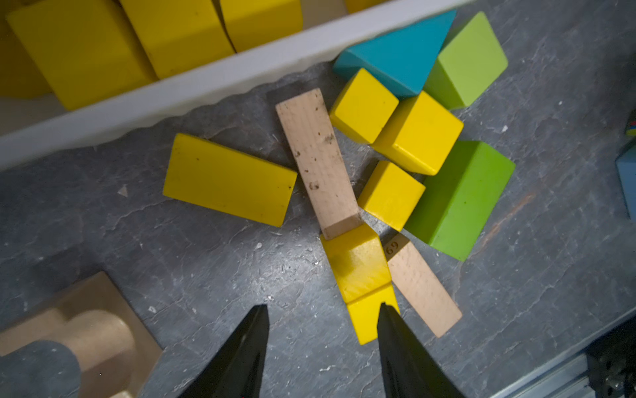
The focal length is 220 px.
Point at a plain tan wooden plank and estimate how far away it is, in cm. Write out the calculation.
Position in the image: (421, 286)
Endpoints: (388, 242), (450, 328)
Size in the image = sqrt((450 - 388)^2 + (328 - 242)^2) = 106 px
Actual size ≈ 7.7 cm
Depth = focal length * actual size / size in the image = 220 * 7.7 / 106 = 16.0 cm
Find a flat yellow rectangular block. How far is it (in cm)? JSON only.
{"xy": [229, 179], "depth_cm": 11.2}
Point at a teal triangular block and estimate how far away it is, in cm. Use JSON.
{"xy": [396, 51], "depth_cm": 10.0}
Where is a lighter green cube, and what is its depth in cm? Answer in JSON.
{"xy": [471, 62], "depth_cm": 10.7}
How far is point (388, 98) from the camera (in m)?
0.108
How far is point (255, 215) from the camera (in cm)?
11.7
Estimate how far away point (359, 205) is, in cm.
13.4
